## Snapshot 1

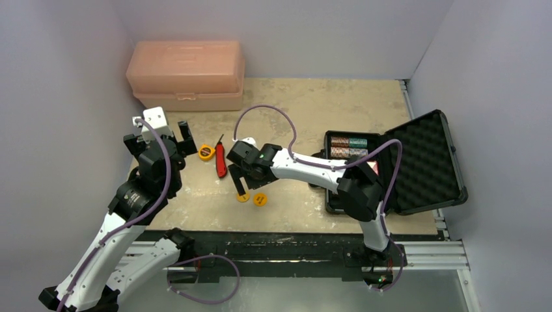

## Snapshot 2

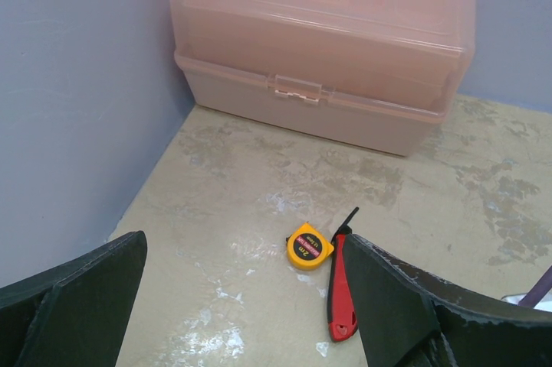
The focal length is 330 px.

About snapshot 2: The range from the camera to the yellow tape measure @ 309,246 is 18.1 in.
